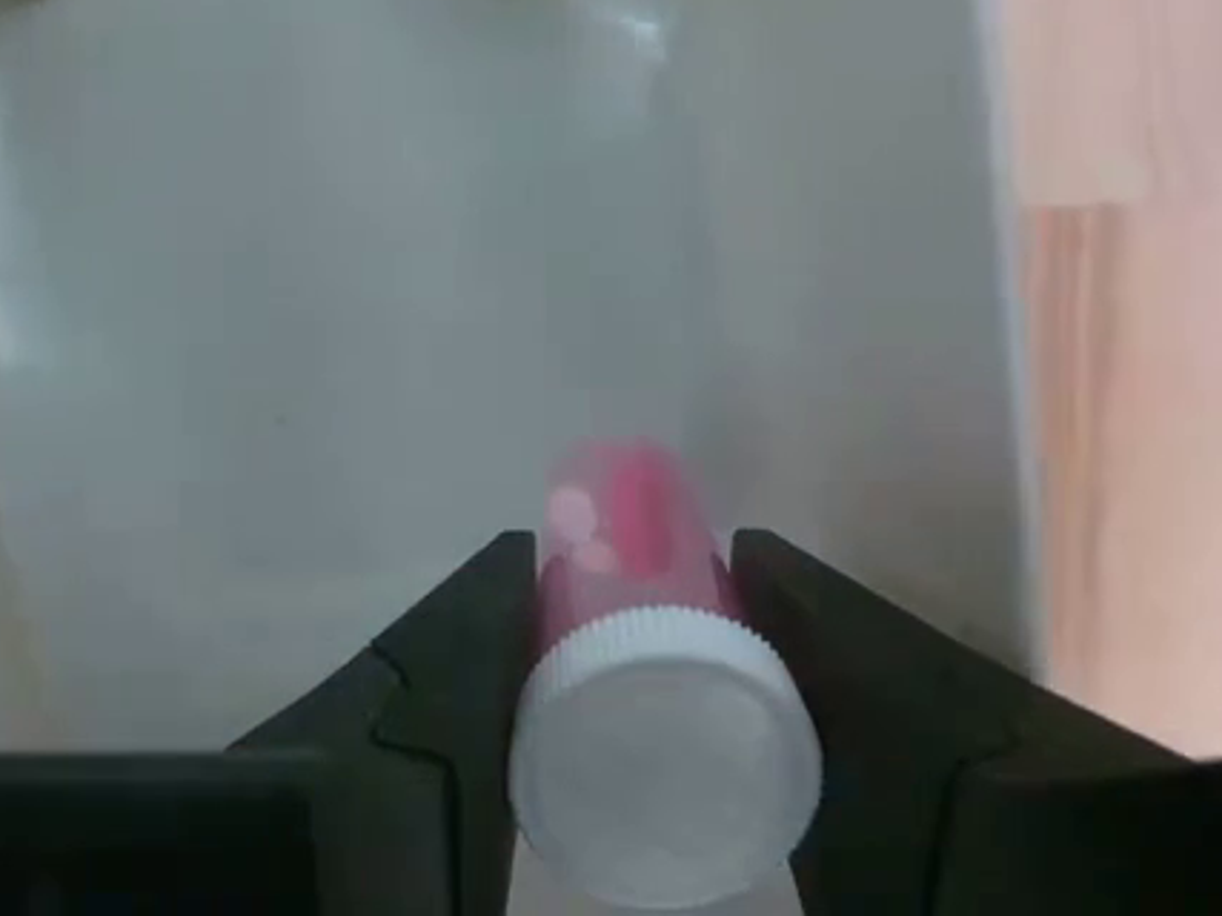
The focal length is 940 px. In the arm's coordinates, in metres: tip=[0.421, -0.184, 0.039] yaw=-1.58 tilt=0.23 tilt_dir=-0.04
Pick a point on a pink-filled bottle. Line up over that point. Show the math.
Pink-filled bottle: pixel (656, 725)
Where the gripper would land: (635, 564)
Gap right in the image ≈ -0.002 m
Gap up in the image ≈ -0.001 m
Image right, in the arm's axes = (cos(yaw), sin(yaw)) = (cos(-1.58), sin(-1.58)) = (-0.009, -1.000)
Image up, in the arm's axes = (-sin(yaw), cos(yaw)) = (1.000, -0.009)
Move = gap right × image right + gap up × image up = -0.002 × (-0.009, -1.000) + (-0.001) × (1.000, -0.009) = (-0.001, 0.002) m
Goal = tip + move = (0.421, -0.184) + (-0.001, 0.002) = (0.420, -0.182) m
Distance to move = √((-0.001)² + 0.002²) = 0.002 m
Lined up already (within 0.02 m)? 0.002 < 0.02, so yes
